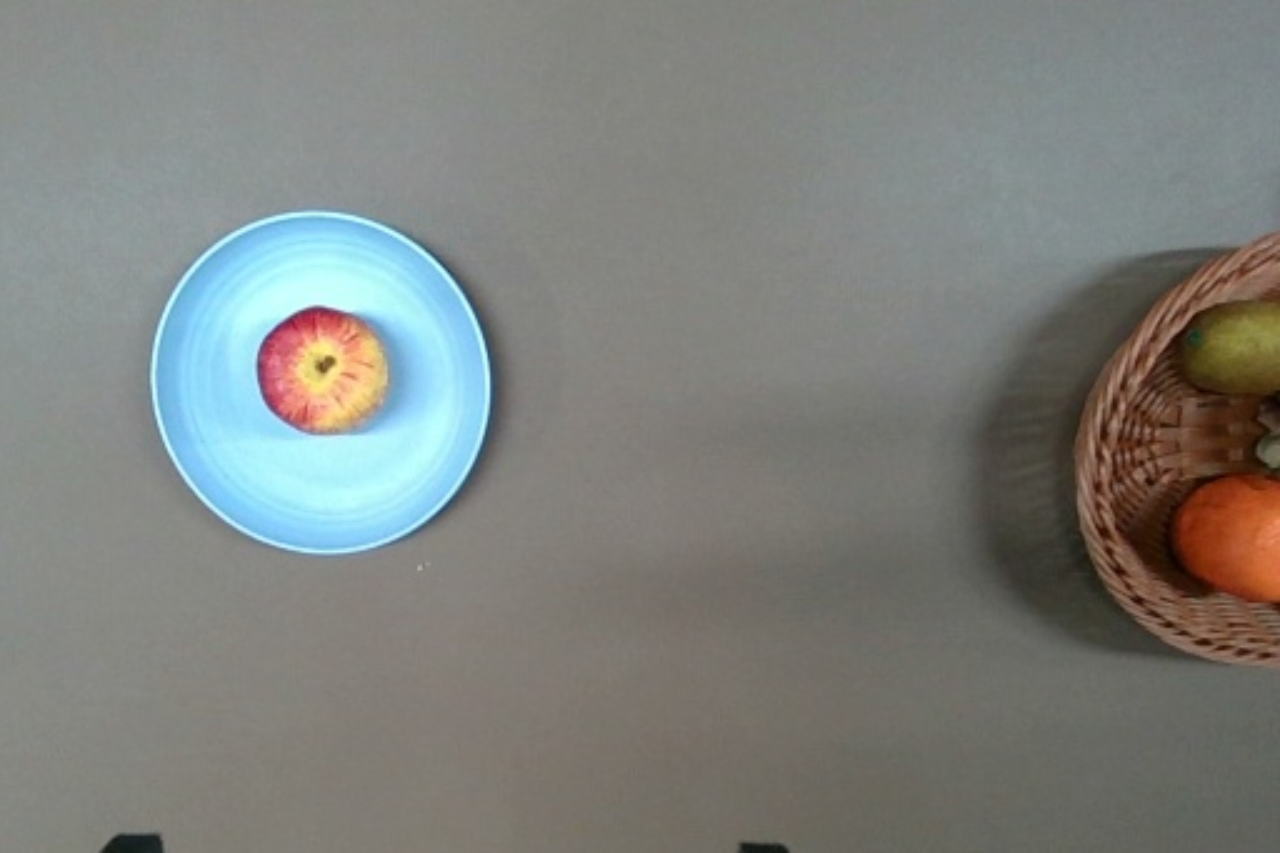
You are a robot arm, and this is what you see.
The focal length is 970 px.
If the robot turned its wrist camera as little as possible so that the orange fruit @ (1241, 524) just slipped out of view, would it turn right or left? Left
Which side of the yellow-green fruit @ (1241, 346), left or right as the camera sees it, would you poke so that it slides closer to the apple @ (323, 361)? Right
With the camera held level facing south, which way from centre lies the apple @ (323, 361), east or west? East
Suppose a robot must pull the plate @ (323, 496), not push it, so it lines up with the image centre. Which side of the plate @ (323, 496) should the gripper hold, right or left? Right
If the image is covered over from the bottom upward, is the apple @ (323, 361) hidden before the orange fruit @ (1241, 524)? No
